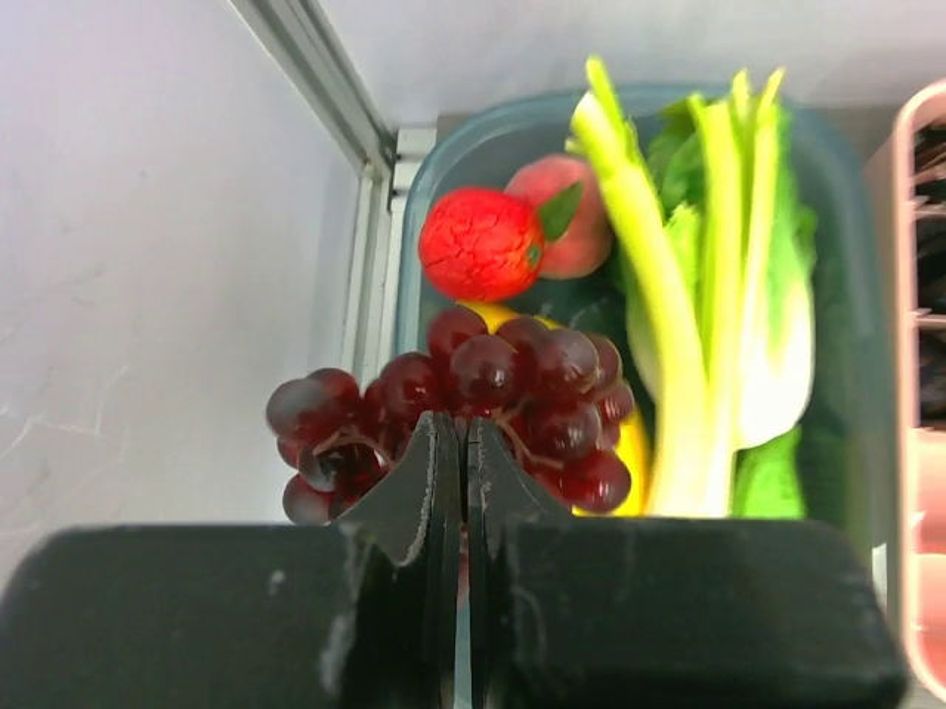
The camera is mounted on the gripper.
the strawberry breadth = 67 millimeters
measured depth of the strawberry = 302 millimeters
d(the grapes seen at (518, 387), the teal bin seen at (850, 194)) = 258 millimeters
